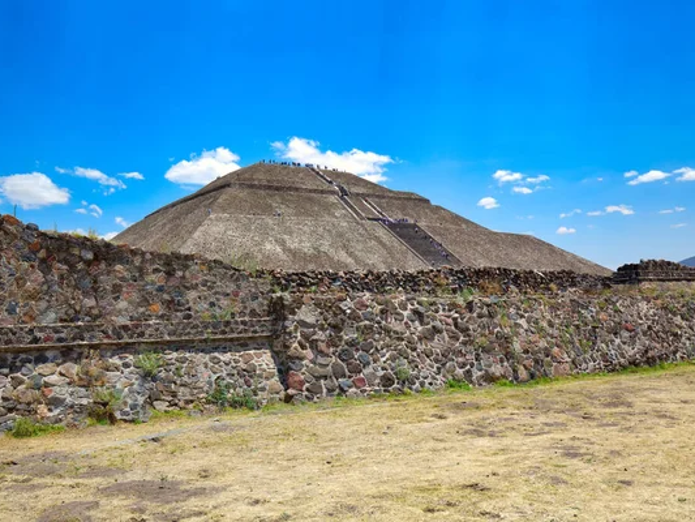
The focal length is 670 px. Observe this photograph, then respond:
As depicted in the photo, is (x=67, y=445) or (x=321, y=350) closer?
(x=67, y=445)

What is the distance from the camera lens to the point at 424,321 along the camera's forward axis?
569 inches

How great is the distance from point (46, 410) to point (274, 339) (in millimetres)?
4180

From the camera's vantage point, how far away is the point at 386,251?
38235 mm

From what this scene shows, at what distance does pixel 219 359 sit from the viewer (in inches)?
476

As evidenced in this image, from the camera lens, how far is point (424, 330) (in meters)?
14.3

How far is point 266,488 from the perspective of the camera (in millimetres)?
6721

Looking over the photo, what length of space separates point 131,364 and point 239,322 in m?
2.13

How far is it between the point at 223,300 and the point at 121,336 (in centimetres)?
216

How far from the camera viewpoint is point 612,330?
1755 cm

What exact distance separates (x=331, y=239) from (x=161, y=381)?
2605 cm

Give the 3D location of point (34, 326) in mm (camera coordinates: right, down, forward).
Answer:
(-4925, 1036, 10503)

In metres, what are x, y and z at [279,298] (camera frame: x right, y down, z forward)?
(-1.32, 0.72, 12.93)

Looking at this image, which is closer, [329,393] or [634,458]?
[634,458]

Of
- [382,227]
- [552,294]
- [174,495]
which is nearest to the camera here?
[174,495]

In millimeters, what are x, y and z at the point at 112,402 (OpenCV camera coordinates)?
(-3793, 2286, 10776)

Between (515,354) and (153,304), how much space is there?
815 centimetres

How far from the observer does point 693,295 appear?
20.6m

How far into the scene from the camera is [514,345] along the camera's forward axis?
50.4ft

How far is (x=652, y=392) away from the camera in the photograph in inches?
514

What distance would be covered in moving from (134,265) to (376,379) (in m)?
5.10

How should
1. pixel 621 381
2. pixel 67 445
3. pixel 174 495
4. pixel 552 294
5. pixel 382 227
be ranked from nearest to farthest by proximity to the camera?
pixel 174 495
pixel 67 445
pixel 621 381
pixel 552 294
pixel 382 227

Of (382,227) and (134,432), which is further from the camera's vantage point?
(382,227)
